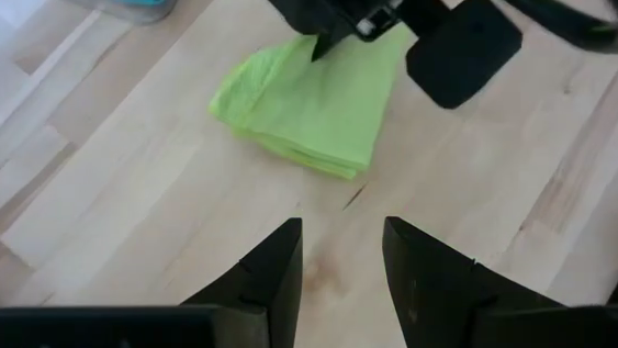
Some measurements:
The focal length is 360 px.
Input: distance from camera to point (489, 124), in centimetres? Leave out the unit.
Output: 34.2
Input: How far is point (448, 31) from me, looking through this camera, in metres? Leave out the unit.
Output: 0.169
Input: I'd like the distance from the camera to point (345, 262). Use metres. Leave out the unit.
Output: 0.316
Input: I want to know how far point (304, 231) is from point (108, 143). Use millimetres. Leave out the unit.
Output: 206
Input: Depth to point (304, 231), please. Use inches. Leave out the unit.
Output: 12.7
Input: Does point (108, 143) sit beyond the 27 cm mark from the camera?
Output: yes
